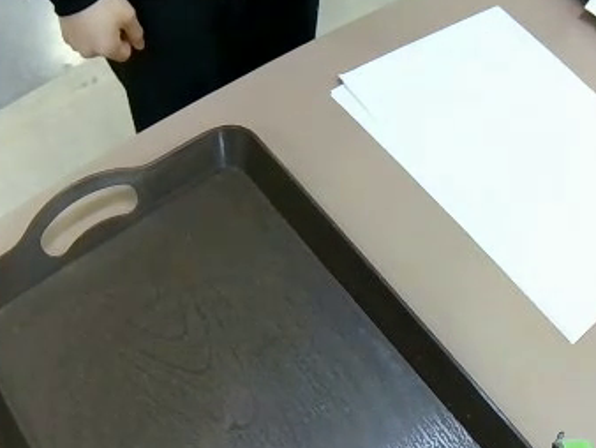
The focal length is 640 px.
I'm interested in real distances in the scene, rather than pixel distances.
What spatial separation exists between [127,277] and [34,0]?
1.773 metres

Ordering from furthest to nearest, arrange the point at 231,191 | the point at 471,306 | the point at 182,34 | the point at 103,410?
1. the point at 182,34
2. the point at 231,191
3. the point at 471,306
4. the point at 103,410

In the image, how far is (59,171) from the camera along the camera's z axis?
61.43 inches

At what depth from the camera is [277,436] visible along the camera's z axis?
41.2 centimetres

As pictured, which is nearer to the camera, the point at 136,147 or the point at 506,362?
the point at 506,362

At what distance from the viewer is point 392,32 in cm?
58.8

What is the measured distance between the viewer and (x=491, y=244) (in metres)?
0.485

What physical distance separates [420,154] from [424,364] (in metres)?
0.183

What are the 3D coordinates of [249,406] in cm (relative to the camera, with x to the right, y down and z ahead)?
(-3.4, 12.4, 42.2)

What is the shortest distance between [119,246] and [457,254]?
0.856ft

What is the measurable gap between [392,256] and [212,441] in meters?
0.192

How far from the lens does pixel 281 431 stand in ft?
1.357

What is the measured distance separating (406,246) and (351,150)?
96mm

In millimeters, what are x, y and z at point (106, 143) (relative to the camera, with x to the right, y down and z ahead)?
(-498, -212, 1599)

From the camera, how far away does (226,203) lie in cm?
49.2

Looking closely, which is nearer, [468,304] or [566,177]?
[468,304]

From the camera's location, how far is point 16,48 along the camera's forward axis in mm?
1778

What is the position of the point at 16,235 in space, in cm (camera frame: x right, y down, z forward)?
(-22.5, 0.6, 47.6)

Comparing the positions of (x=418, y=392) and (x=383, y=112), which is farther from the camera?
(x=383, y=112)

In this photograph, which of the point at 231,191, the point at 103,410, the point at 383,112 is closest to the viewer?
the point at 103,410

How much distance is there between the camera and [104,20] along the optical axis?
0.642 metres

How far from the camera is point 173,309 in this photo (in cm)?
45.3

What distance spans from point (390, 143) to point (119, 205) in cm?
22.7
